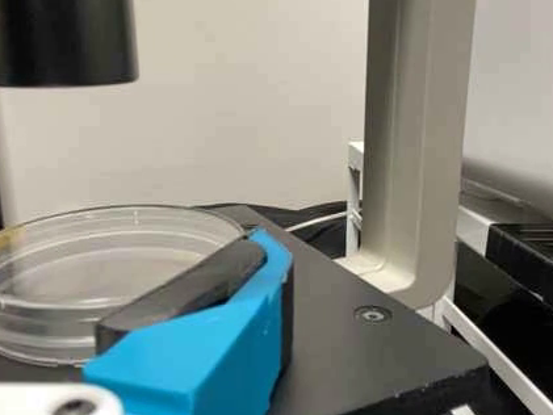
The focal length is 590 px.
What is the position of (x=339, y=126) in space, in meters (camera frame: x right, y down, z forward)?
(0.108, -0.138, 1.009)

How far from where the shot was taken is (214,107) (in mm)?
961

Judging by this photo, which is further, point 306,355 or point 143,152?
point 143,152

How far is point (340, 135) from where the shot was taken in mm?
1014

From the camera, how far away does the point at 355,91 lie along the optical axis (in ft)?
3.264

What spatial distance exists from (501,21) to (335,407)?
0.891ft

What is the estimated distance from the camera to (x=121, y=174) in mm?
966

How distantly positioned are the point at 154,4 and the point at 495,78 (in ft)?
2.207

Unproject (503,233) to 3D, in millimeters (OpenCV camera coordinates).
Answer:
(136, 15, 357)

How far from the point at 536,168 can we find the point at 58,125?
0.781 metres

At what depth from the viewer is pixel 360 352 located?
176mm

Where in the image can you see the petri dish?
[30,330]

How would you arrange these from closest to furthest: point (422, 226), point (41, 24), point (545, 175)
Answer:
point (41, 24)
point (422, 226)
point (545, 175)

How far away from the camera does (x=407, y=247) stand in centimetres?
24.8

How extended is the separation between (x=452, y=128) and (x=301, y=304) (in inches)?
3.63

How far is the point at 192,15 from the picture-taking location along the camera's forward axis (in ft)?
2.987

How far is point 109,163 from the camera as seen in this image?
95.8 centimetres

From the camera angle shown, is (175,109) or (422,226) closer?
(422,226)
